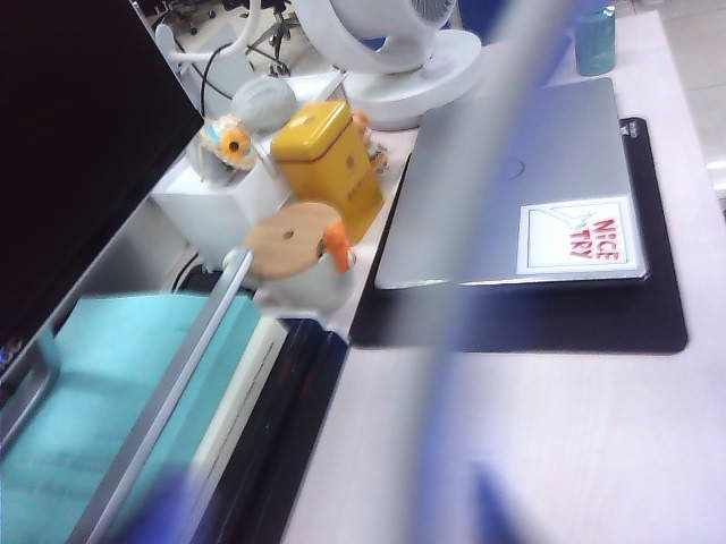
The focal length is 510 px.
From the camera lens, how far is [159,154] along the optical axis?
1.382 ft

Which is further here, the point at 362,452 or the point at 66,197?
the point at 362,452

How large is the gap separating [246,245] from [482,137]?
0.301 m

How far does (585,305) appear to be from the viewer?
415 mm

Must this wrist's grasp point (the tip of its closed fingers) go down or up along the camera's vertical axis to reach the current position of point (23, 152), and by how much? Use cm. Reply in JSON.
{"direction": "up", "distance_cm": 11.3}

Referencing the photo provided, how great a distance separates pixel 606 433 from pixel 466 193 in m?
0.275

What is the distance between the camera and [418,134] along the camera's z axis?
0.652m

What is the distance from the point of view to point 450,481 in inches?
13.97

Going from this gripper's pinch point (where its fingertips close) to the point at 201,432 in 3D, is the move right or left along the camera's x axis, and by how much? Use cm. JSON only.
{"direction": "left", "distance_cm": 10.9}

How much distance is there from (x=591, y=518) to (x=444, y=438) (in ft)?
0.351

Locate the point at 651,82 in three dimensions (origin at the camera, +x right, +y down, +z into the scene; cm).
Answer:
(32.8, -22.5, 60.8)

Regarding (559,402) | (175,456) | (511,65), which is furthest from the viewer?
(511,65)

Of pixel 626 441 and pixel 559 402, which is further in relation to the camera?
pixel 559 402

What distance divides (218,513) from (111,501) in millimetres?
67

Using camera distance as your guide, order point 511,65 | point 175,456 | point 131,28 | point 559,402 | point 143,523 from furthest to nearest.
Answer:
point 511,65 > point 131,28 > point 559,402 > point 175,456 > point 143,523

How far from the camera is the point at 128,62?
40.1 cm

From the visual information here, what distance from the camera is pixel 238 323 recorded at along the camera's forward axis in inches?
15.92

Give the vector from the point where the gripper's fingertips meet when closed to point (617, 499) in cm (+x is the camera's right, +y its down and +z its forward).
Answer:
(15.8, 10.0, 22.0)

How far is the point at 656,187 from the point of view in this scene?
0.481m

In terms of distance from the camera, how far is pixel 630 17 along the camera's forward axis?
73.7cm

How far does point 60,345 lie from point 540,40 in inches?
28.37

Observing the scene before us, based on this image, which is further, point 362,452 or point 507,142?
point 507,142

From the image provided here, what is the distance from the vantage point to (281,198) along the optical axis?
1.797 feet

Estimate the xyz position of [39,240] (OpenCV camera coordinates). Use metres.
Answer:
(-0.208, -0.020, 0.323)

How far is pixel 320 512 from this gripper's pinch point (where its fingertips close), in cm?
30.5

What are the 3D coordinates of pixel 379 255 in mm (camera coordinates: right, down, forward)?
(7, -19, 540)

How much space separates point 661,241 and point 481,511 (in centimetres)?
26.9
